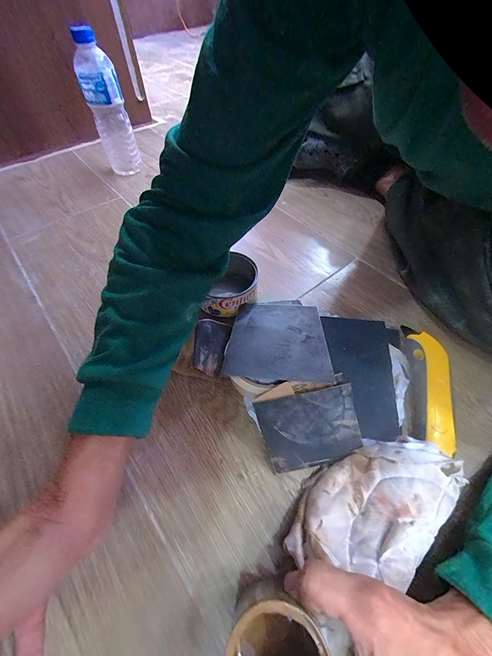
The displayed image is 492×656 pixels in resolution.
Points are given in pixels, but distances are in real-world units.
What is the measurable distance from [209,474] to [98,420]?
116 mm

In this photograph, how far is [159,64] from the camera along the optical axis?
1.148m

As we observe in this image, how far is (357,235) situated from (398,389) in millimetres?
275

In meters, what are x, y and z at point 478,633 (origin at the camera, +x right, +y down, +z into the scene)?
(0.131, 0.172, 0.157)

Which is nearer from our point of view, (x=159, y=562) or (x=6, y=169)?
(x=159, y=562)

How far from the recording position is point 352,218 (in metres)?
0.489

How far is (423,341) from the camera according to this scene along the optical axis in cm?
30.4

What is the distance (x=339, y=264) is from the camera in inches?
16.69

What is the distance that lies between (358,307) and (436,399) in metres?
0.146

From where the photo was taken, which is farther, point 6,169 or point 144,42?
point 144,42

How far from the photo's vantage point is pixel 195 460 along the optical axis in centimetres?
26.4

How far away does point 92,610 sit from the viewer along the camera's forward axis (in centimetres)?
20.6

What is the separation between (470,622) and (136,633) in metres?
0.220

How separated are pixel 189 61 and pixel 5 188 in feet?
4.560

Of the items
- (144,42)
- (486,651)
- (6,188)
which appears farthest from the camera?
(144,42)

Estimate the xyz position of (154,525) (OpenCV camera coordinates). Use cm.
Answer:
(-7.7, 16.7, 23.5)

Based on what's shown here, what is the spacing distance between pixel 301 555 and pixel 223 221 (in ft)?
0.903

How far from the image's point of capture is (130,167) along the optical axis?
1.928ft

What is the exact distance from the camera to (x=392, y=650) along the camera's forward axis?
5.65 inches

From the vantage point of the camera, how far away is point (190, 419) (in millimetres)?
287

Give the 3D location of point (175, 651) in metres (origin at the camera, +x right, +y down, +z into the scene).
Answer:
(-0.050, 0.230, 0.197)

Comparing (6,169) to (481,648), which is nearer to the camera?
(481,648)

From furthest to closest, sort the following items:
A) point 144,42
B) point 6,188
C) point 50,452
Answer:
point 144,42 > point 6,188 > point 50,452
